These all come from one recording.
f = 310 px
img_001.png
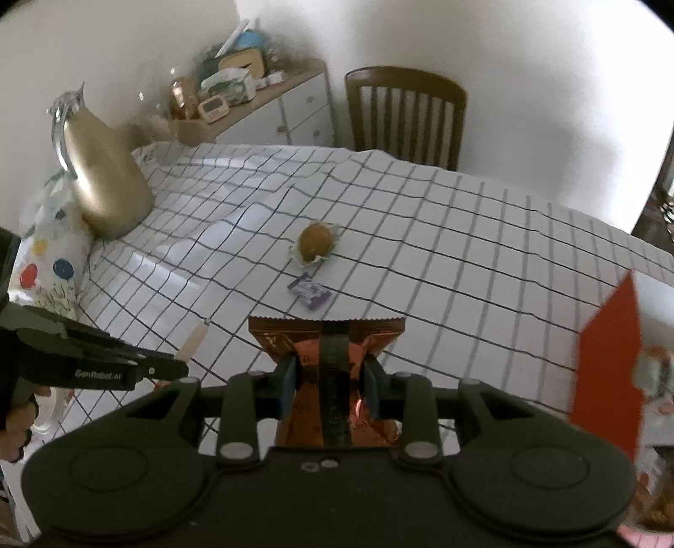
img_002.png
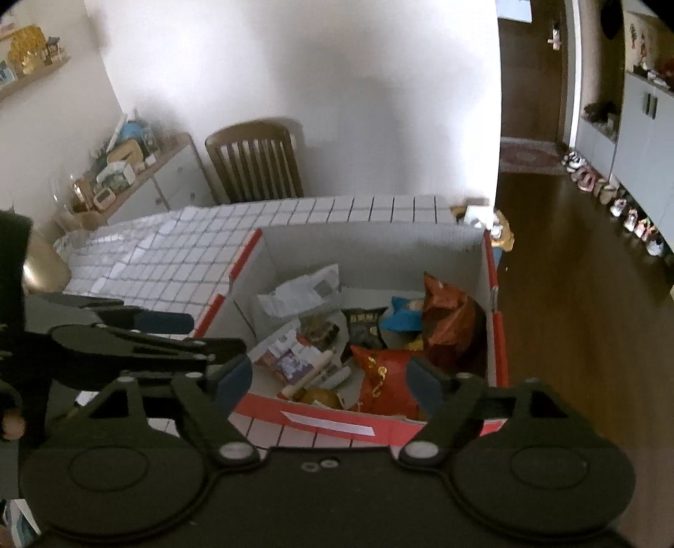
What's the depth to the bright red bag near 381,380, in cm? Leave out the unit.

26.2

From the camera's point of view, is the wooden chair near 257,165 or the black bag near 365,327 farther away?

wooden chair

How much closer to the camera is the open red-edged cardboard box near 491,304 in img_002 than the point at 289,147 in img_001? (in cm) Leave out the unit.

31.5

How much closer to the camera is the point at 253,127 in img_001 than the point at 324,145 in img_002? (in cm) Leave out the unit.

40.7

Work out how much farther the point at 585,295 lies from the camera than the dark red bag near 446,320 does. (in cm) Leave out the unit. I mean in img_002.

88.5

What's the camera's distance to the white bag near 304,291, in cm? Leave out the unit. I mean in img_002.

40.0

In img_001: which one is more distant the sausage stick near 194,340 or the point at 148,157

point at 148,157

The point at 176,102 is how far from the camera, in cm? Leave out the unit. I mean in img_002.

108.2

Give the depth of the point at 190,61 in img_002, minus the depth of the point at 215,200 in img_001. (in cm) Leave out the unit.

44.2

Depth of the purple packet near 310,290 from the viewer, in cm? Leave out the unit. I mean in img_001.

33.8

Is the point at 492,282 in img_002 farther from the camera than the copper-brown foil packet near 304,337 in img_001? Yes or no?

yes

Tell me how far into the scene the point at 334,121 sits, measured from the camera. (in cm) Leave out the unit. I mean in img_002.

108.1

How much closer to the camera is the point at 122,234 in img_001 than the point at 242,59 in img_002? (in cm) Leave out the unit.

44.6

